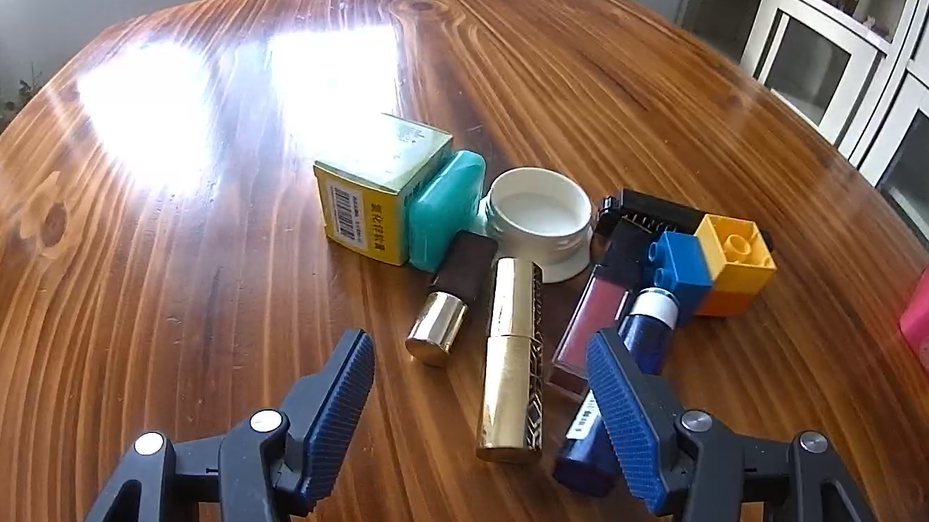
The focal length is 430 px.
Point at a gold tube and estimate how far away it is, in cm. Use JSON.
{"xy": [509, 434], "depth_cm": 12.4}
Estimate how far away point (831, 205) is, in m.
0.288
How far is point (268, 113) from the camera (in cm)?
28.1
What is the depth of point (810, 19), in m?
0.835
